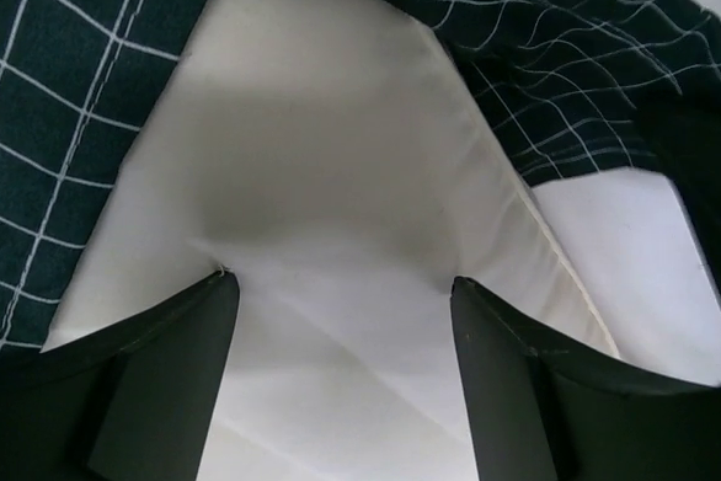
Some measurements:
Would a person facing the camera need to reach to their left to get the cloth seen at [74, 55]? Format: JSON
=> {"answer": "no"}
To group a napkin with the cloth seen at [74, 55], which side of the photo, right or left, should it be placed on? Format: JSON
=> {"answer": "left"}
